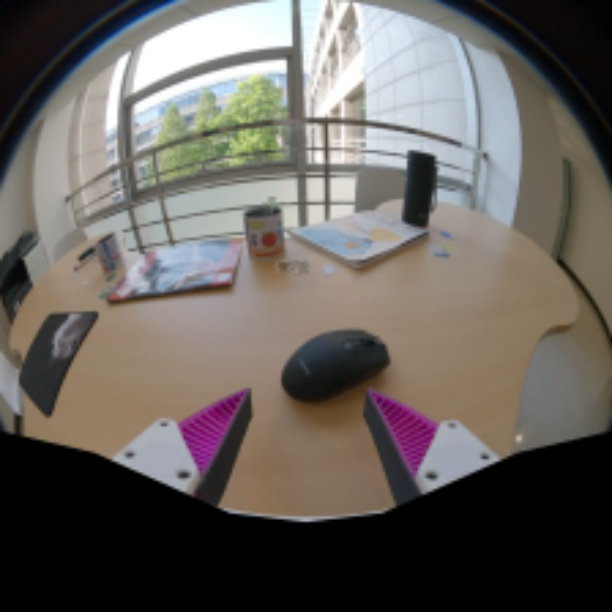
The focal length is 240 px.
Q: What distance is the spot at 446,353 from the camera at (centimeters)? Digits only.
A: 24.7
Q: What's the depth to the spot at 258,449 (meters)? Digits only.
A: 0.175
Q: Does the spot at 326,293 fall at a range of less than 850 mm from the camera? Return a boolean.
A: True
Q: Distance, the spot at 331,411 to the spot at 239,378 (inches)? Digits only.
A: 4.0
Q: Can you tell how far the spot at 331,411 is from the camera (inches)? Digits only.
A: 8.1
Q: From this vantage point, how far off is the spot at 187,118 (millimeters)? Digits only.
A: 1169
